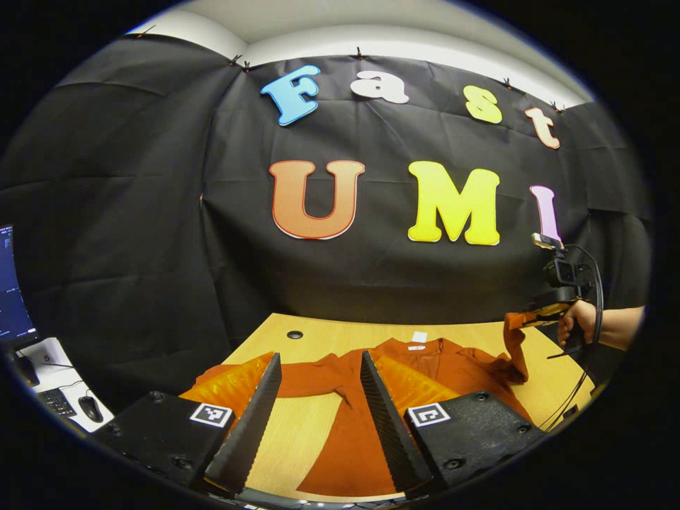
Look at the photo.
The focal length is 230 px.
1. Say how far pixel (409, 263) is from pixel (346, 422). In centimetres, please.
56
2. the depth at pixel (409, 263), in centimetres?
71
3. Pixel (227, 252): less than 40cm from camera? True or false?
False
